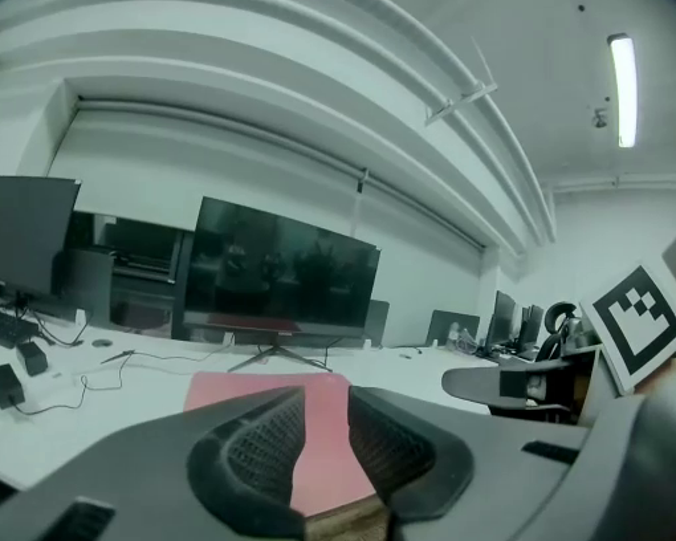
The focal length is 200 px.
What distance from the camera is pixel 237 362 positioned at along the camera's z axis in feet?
1.794

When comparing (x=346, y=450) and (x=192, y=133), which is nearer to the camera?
(x=346, y=450)

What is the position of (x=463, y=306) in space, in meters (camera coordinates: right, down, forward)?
(1.346, 0.370, 1.948)

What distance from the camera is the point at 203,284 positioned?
1.630 ft

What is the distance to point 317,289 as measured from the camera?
2.188 feet

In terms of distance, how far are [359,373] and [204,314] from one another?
547 mm

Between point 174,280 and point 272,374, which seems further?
point 174,280

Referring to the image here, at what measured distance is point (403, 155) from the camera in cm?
119.7

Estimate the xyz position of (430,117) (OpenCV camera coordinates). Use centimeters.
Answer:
(52.9, -89.3, 97.5)

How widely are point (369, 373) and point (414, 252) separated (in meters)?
1.128

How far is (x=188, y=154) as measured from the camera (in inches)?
31.67

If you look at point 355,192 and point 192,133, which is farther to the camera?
point 355,192

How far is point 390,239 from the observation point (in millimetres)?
1425

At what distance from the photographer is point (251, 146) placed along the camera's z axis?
96.0 centimetres

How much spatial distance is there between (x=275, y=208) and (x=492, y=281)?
7.746 feet

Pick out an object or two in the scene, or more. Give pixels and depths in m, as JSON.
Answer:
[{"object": "wide black monitor", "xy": [285, 272], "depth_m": 0.612}]

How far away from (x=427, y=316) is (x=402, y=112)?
1.519 meters

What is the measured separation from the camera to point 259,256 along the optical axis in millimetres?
571
